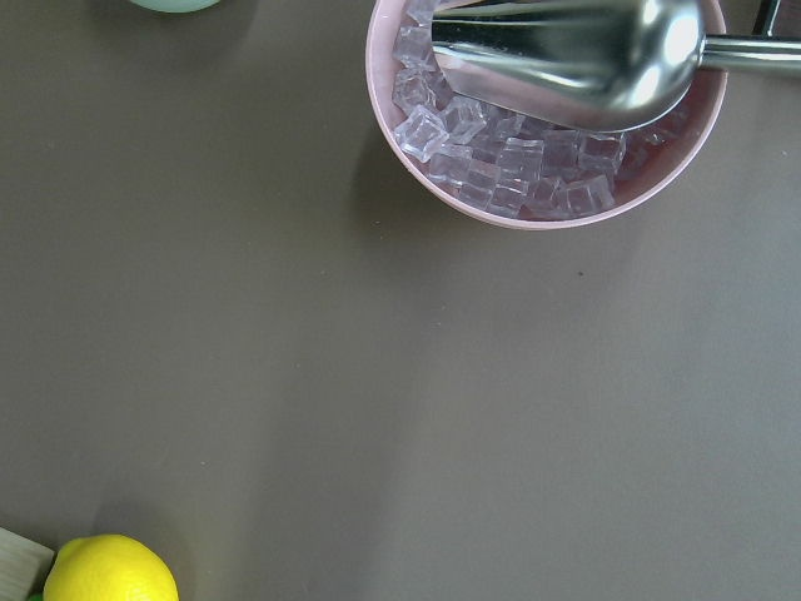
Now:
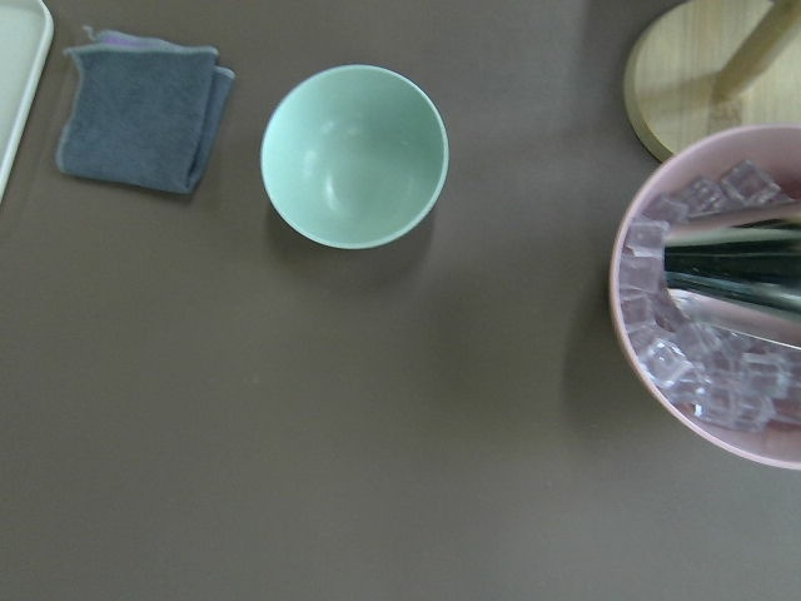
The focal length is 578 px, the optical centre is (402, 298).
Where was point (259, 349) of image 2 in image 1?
[61, 116]
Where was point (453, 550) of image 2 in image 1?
[220, 328]
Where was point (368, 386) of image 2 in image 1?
[163, 163]
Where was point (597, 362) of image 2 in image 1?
[391, 162]
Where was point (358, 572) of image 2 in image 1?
[123, 341]
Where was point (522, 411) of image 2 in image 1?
[310, 202]
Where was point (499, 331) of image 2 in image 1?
[301, 122]
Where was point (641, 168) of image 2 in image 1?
out of view
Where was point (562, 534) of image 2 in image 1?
[328, 323]
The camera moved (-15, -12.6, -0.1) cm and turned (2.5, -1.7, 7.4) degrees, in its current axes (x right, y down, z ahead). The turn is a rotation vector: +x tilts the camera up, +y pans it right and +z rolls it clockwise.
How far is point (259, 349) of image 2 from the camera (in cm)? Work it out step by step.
Same point in image 1: (61, 116)
Lens distortion: small
Without the rotation = (61, 116) rotated by (-2.5, 1.7, -7.4) degrees = (69, 189)
Disparity in x = 69 - 259 = -190 px
Pixels from centre = 69 - 402 = -333 px
Depth = (focal length × move right - pixels from centre × move ahead) / disparity = (578 × (-15) - (-333) × (-0.1)) / (-190) = (-8670 - 33.3) / (-190) = -8703.3 / (-190) = 45.8 cm
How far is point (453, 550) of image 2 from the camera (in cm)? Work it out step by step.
Same point in image 1: (220, 328)
Lens distortion: small
Without the rotation = (220, 328) rotated by (-2.5, 1.7, -7.4) degrees = (245, 375)
Disparity in x = 245 - 453 = -208 px
Pixels from centre = 245 - 402 = -157 px
Depth = (focal length × move right - pixels from centre × move ahead) / disparity = (578 × (-15) - (-157) × (-0.1)) / (-208) = (-8670 - 15.7) / (-208) = -8685.7 / (-208) = 41.8 cm
